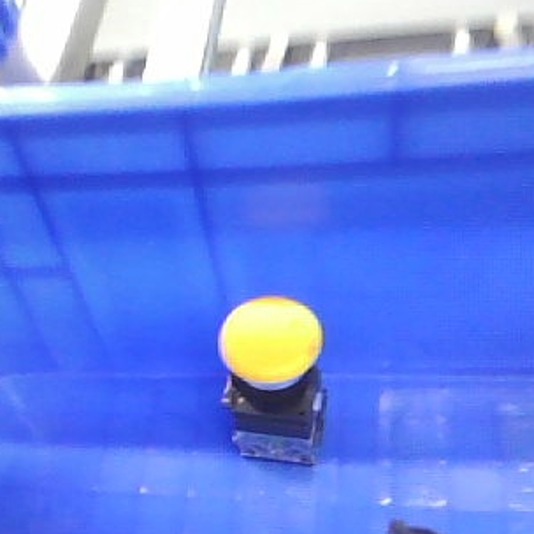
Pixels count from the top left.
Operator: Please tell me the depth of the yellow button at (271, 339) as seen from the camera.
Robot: 12.8 inches from the camera.
